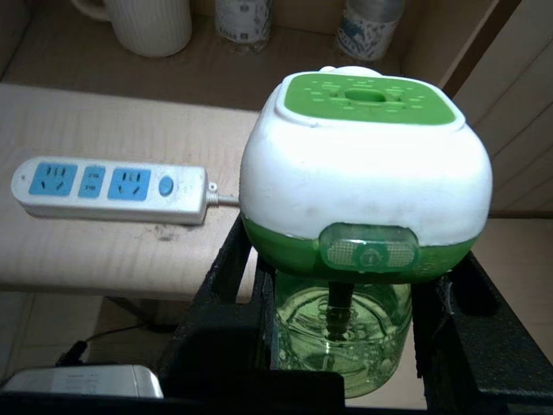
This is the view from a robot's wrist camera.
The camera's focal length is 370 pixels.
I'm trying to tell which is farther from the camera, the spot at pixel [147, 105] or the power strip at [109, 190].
The spot at pixel [147, 105], I'd say.

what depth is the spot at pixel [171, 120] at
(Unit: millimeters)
Maybe 428 millimeters.

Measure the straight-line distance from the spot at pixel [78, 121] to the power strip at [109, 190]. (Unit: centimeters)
Around 11.7 centimeters, point to point.

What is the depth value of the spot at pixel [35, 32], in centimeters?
The camera is 46.9 centimeters from the spot at pixel [35, 32].

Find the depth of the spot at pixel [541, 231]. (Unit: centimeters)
121.3 centimeters.

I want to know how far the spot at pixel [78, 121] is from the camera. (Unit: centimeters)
41.9 centimeters or so.

